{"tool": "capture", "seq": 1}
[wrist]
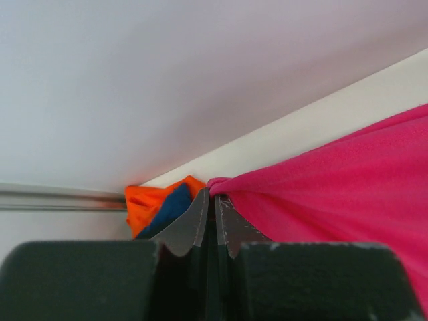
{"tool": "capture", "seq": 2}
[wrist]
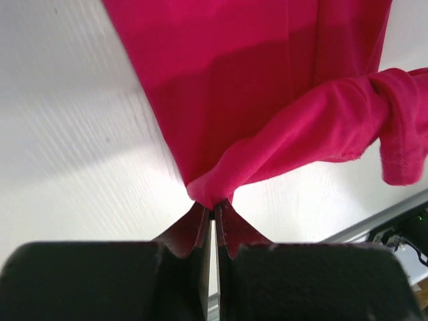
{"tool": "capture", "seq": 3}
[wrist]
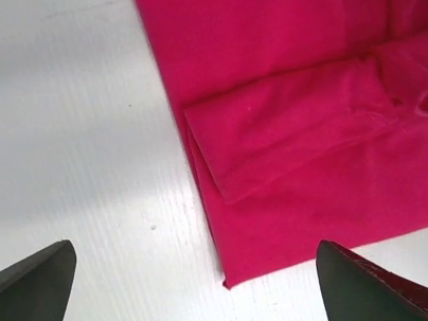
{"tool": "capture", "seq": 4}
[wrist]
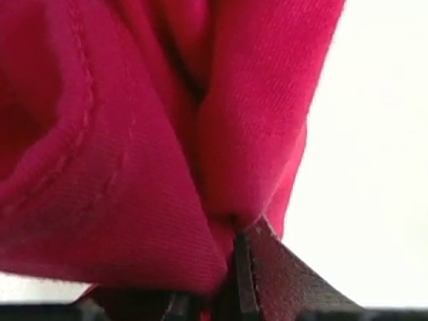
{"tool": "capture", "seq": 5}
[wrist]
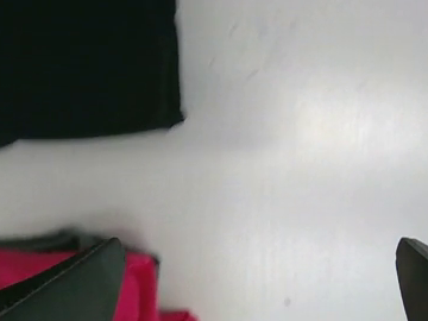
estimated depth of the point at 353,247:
0.344 m.
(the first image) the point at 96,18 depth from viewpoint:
0.158 m.
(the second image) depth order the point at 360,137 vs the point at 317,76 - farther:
The point at 317,76.
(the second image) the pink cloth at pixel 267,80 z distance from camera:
0.202 m.
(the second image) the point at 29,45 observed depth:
0.142 m.
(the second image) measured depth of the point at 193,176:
0.226 m.
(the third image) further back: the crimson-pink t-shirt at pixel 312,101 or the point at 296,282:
The point at 296,282.
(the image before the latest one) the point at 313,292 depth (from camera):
0.082 m.
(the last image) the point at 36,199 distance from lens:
0.337 m.
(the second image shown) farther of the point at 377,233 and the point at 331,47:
The point at 377,233.
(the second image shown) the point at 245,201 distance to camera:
0.292 m.
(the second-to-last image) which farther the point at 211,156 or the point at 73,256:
The point at 211,156.
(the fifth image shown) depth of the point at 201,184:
0.334 m.
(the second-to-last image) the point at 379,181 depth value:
0.420 m.
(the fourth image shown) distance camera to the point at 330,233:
0.432 m.
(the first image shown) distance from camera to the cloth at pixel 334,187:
0.270 m.
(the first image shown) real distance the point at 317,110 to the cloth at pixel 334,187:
0.116 m.
